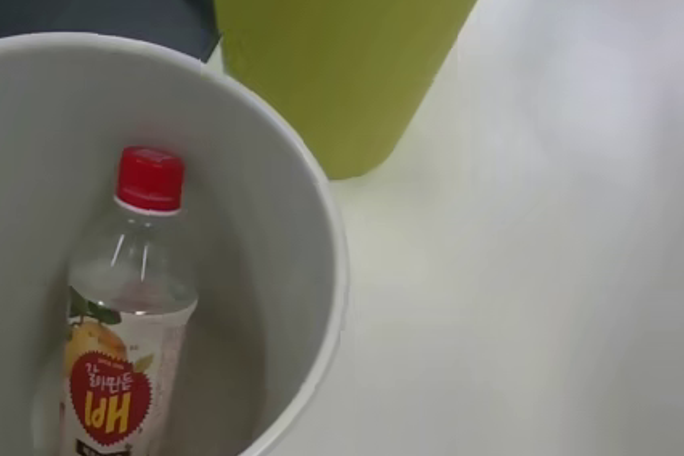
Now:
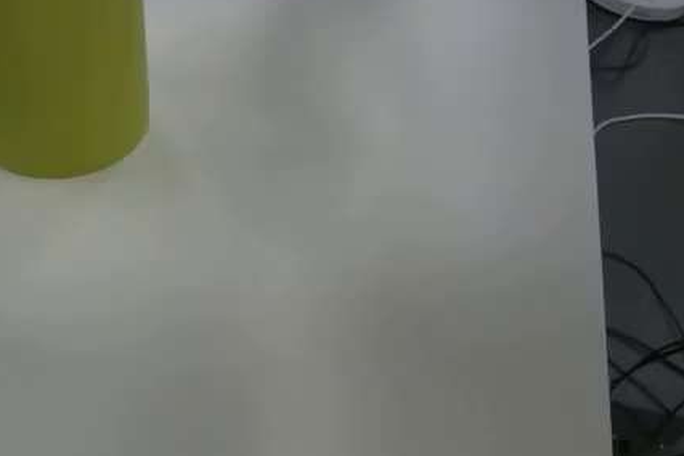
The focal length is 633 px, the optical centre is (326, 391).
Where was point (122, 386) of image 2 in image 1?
[376, 427]
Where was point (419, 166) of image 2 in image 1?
[662, 232]
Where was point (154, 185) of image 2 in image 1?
[408, 210]
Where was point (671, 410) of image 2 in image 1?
out of view
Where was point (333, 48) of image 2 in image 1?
[588, 74]
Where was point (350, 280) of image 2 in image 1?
[588, 350]
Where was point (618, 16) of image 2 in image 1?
out of view
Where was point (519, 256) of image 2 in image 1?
out of view
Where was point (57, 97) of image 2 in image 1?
[356, 123]
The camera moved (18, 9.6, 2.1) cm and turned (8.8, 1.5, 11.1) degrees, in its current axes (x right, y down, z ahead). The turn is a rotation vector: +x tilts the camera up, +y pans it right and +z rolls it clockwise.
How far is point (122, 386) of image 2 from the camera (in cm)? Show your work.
Match in image 1: (376, 427)
Lens distortion: small
Without the rotation = (376, 427) rotated by (-8.8, -1.5, -11.1) degrees = (376, 516)
Shift in x = 376 - 122 = 254 px
Pixels from centre = 376 - 326 = 50 px
Depth = (focal length * move right - pixels from centre * move ahead) / shift = (633 * 18 - 50 * 2.1) / 254 = (11394 - 105) / 254 = 11289 / 254 = 44.4 cm
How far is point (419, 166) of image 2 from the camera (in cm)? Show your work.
Match in image 1: (662, 232)
Lens distortion: small
Without the rotation = (662, 232) rotated by (-8.8, -1.5, -11.1) degrees = (605, 276)
Shift in x = 605 - 419 = 186 px
Pixels from centre = 605 - 326 = 279 px
Depth = (focal length * move right - pixels from centre * move ahead) / shift = (633 * 18 - 279 * 2.1) / 186 = (11394 - 585.9) / 186 = 10808.1 / 186 = 58.1 cm
